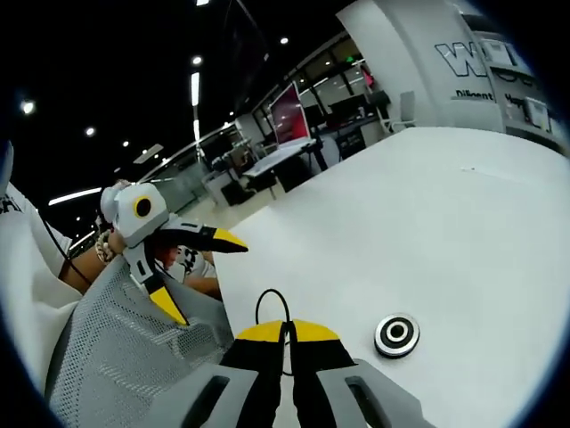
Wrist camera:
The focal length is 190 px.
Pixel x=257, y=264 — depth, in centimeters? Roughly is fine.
34 centimeters

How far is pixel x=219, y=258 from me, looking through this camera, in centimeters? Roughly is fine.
43 centimeters

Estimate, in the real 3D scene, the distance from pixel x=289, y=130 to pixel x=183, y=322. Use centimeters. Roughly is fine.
78 centimeters

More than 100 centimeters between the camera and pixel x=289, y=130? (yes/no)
No

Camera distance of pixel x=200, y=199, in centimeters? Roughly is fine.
486 centimeters

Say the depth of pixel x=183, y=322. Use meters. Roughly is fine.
0.14 meters

